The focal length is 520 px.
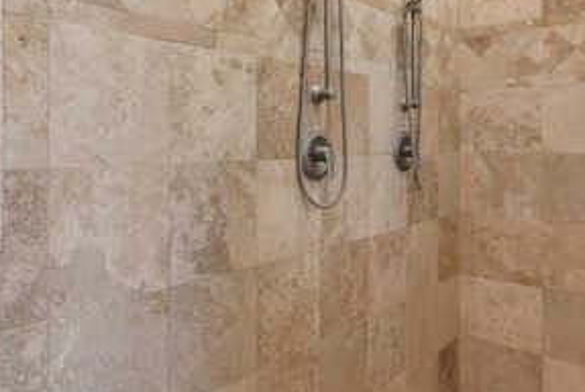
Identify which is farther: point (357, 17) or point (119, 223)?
point (357, 17)

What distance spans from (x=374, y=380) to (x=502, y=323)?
736 millimetres

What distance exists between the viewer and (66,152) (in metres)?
0.95

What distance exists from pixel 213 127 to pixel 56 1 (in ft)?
1.43

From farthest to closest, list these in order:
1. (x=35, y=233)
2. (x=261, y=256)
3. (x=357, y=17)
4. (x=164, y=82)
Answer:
(x=357, y=17) → (x=261, y=256) → (x=164, y=82) → (x=35, y=233)

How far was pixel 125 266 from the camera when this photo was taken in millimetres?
1068

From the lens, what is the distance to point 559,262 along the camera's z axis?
6.85 ft

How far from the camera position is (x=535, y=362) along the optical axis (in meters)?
2.19

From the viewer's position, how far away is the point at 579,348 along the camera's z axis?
2.09 metres

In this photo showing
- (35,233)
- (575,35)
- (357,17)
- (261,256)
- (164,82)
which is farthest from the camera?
(575,35)

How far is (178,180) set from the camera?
1147 mm

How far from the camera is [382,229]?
1.81 metres

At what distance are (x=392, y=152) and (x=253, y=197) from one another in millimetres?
699

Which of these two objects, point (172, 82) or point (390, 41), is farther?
point (390, 41)

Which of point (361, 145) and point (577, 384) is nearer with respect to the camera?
point (361, 145)

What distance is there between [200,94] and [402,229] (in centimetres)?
102

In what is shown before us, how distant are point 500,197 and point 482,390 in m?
0.83

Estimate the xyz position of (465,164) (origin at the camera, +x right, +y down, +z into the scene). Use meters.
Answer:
(0.74, -0.15, 2.24)

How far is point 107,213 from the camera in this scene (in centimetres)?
102

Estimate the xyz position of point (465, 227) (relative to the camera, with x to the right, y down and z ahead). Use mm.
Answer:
(733, 119, 2274)

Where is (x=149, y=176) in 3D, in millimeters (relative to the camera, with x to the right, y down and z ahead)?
(-302, -46, 1089)

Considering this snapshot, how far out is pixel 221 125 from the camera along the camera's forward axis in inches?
48.2

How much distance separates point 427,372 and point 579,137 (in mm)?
1063
